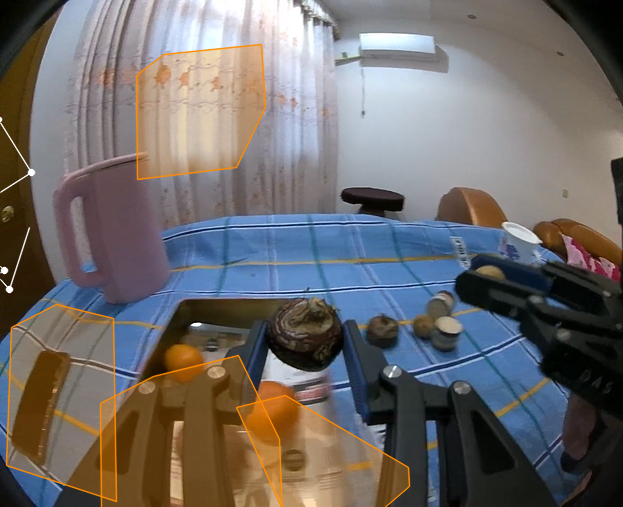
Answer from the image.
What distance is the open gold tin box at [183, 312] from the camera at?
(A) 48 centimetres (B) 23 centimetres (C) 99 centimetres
(B)
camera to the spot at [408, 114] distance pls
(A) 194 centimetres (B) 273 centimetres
(A)
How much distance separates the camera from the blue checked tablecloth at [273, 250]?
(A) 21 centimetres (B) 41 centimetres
(B)
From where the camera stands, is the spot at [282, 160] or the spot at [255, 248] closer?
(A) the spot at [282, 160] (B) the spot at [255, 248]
(B)
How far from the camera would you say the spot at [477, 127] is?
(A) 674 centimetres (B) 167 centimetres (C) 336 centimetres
(B)
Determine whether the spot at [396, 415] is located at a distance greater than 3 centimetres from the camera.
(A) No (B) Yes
(B)
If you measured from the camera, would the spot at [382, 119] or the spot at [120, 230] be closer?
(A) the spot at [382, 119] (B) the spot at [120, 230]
(B)
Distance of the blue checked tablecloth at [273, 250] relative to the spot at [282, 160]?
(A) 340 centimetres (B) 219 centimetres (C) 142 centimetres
(C)
